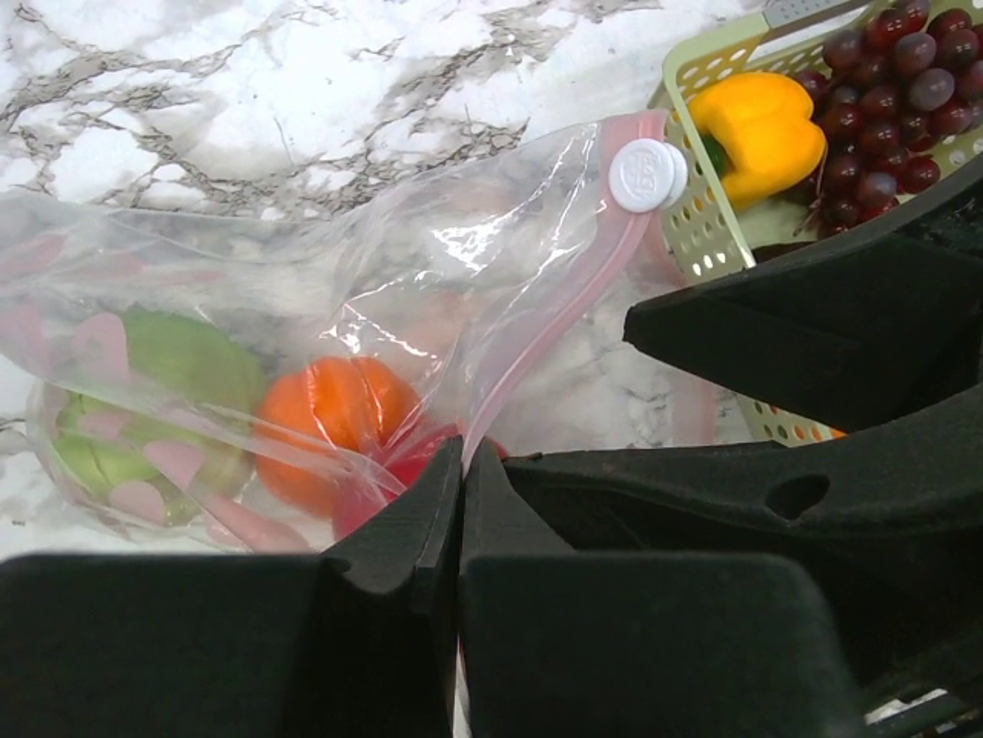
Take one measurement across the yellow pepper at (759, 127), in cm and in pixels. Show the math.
Actual size: about 6.6 cm
Opposite edges: (736, 74), (787, 188)
Size in pixels = sqrt((787 - 736)^2 + (188 - 74)^2) = 125 px
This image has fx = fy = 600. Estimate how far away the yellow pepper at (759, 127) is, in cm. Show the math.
Distance from the camera = focal length * actual size / size in pixels = 600 * 6.6 / 125 = 31.7 cm
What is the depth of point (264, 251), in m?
0.345
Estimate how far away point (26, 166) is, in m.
0.333
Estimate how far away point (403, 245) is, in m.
0.351
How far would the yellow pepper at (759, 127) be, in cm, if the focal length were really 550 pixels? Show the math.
Distance from the camera = focal length * actual size / size in pixels = 550 * 6.6 / 125 = 29.0 cm
